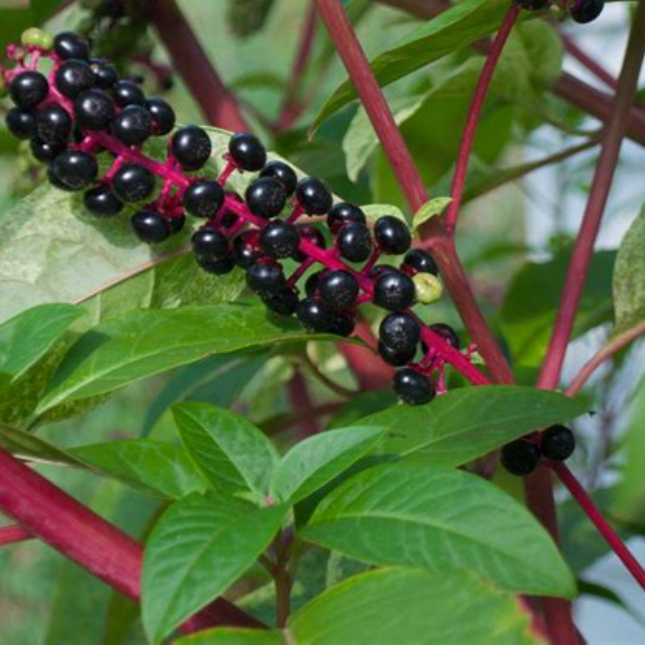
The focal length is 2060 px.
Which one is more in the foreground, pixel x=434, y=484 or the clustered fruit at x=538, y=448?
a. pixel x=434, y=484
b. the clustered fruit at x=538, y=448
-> a
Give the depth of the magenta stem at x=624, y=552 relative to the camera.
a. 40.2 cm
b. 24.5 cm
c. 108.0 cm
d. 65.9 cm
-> a
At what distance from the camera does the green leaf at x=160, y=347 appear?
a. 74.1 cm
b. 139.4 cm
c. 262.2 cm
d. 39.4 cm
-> d
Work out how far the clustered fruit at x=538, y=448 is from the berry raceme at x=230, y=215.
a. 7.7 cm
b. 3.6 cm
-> a
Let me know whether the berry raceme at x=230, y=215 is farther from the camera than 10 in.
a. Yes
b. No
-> a
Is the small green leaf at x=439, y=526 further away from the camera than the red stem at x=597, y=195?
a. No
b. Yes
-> a
